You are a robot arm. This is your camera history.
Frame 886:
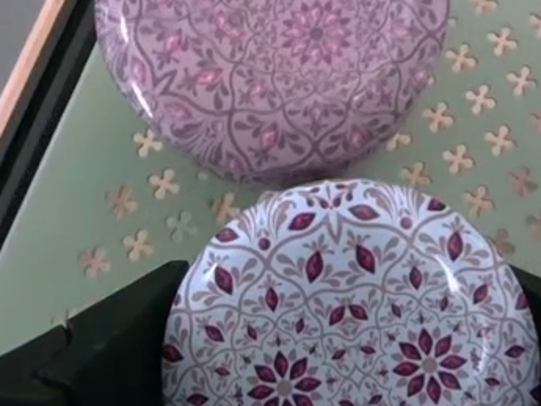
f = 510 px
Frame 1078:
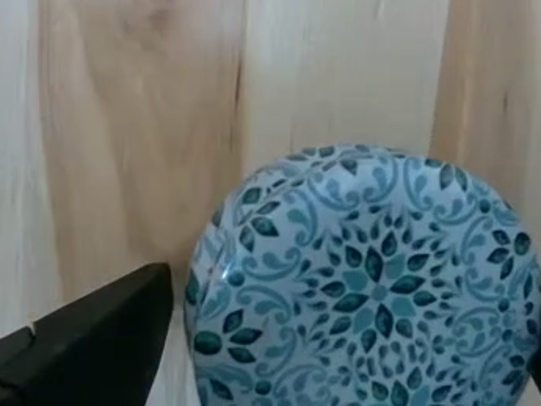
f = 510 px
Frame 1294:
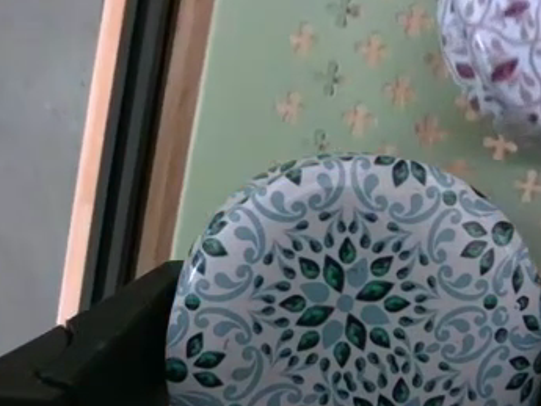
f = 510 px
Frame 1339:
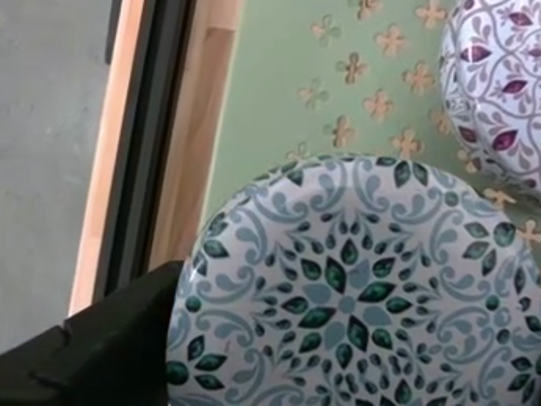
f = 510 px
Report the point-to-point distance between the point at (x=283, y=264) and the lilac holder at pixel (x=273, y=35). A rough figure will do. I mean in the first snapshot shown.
37 mm.

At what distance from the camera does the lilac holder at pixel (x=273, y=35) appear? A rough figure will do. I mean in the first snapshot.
81 mm.

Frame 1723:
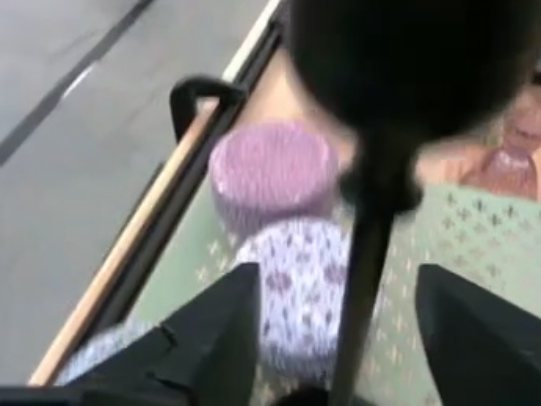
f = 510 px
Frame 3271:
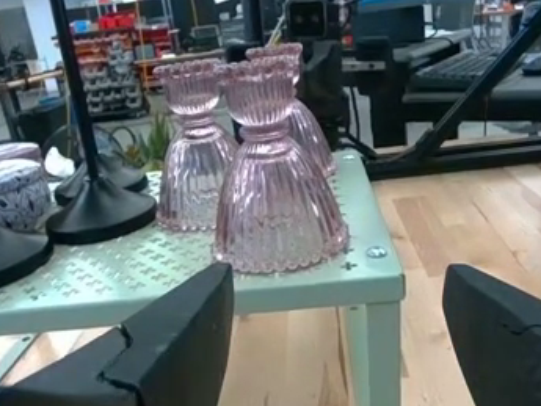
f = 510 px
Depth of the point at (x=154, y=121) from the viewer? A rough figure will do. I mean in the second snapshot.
102 mm.

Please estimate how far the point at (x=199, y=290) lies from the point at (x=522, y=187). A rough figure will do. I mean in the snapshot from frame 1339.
60 mm.

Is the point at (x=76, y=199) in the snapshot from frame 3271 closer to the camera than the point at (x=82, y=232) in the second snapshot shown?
No.

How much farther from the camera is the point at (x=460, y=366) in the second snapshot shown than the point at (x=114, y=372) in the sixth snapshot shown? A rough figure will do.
20 mm.

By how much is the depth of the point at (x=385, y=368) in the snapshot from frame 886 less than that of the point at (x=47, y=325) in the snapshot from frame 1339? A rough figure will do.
1151 mm.

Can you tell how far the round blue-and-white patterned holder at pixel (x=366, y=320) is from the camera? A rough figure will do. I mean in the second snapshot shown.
80 mm.

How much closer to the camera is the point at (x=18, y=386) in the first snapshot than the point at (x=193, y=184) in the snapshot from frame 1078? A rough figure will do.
47 mm.

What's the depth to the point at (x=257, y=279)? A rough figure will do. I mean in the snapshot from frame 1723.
98 mm.

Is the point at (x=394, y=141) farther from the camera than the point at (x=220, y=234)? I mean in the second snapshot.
Yes.

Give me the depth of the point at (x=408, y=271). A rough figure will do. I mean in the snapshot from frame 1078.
79 mm.

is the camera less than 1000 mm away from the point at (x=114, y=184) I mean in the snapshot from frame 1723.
No.

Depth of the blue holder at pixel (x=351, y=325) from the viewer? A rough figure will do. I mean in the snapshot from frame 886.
77 mm.

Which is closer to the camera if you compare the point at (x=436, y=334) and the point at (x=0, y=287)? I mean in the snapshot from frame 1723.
The point at (x=436, y=334).

